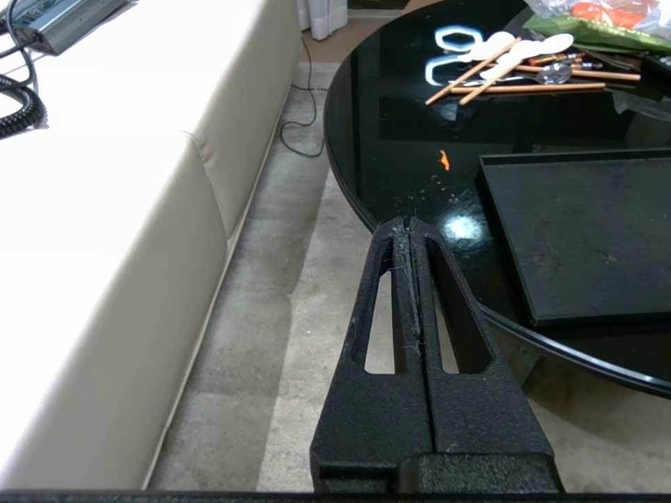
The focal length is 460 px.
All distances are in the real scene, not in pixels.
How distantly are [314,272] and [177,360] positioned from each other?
0.415 meters

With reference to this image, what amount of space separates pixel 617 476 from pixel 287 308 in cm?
70.1

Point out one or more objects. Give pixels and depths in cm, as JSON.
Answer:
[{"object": "tray", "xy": [647, 231], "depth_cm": 48.1}]

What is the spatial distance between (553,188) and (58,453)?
624mm

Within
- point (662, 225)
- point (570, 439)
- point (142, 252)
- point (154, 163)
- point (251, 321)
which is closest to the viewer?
point (662, 225)

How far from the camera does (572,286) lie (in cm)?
44.3

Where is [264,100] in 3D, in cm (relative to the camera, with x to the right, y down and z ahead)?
(-16.6, -35.6, 109.0)

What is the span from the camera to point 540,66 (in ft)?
2.456

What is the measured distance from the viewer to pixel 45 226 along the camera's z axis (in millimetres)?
612

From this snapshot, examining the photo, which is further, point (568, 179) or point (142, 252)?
point (142, 252)

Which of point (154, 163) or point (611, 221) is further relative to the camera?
point (154, 163)

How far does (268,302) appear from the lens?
1.034 m

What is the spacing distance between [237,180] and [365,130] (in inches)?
15.14

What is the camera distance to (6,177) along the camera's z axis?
68.7 centimetres

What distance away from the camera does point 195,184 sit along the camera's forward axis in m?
0.768

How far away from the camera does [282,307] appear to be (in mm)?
1021

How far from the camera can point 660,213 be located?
498 millimetres

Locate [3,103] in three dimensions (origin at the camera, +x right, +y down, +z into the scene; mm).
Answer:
(-572, -256, 817)
